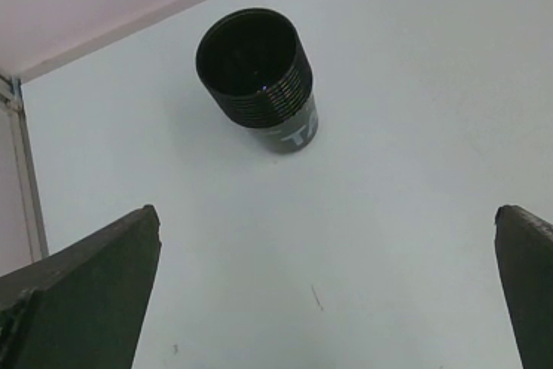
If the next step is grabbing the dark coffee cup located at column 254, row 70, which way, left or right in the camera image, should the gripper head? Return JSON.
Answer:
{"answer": "left"}
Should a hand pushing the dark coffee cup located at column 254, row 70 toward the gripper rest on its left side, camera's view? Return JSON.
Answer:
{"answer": "yes"}
